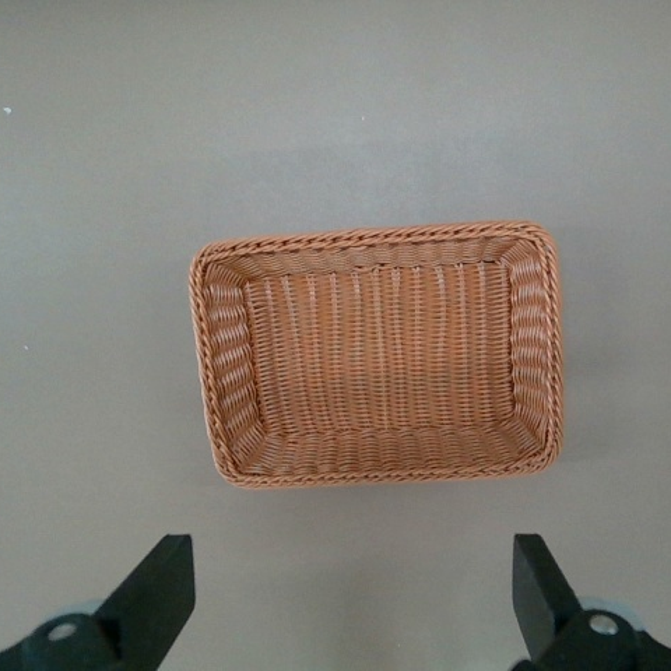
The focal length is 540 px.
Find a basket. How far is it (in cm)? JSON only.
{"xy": [376, 355], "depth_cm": 57.1}
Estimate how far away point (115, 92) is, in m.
0.534
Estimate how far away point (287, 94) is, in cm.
53.1
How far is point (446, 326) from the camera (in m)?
0.565
